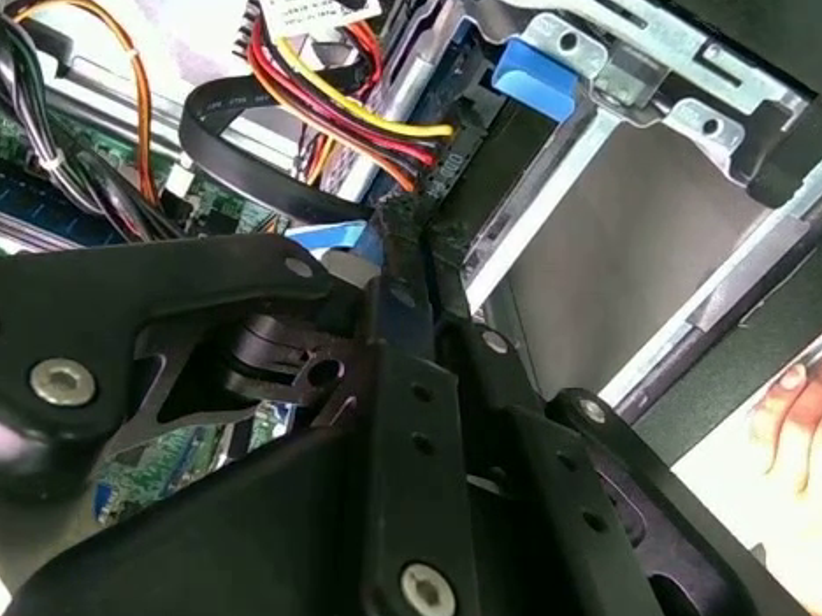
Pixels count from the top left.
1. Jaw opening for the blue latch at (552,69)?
10 mm
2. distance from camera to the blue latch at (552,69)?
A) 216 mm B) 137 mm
B
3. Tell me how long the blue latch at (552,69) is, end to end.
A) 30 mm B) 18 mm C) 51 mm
B
